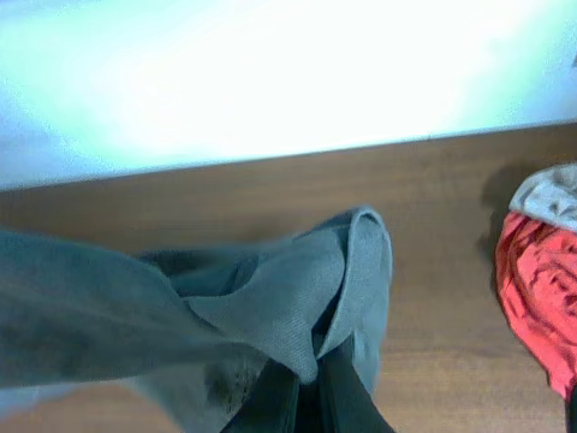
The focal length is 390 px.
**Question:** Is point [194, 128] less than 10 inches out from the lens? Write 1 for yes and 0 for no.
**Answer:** 0

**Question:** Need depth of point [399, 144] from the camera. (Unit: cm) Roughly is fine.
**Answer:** 75

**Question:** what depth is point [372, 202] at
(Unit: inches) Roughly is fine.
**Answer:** 27

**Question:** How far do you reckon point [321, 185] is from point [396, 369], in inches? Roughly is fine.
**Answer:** 14

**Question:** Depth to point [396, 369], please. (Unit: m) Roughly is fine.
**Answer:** 0.53

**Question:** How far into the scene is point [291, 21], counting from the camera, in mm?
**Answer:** 576

